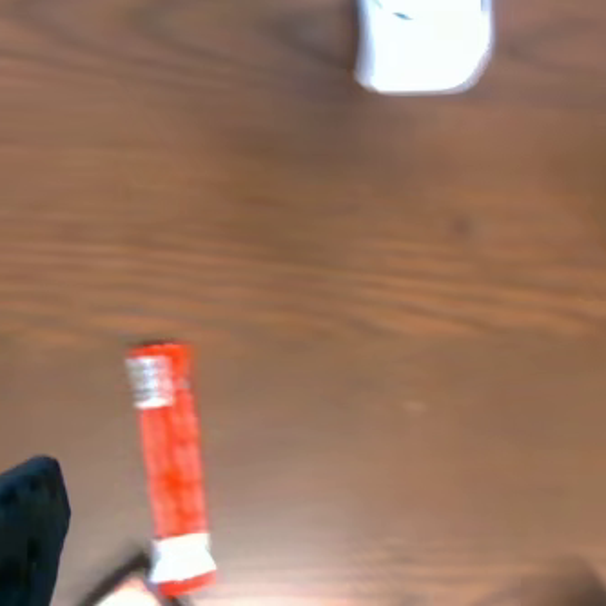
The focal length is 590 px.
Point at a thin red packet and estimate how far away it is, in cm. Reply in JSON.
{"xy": [184, 572], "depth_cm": 37.4}
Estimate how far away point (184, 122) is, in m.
0.44
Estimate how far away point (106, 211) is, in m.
0.42
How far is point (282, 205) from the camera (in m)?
0.44
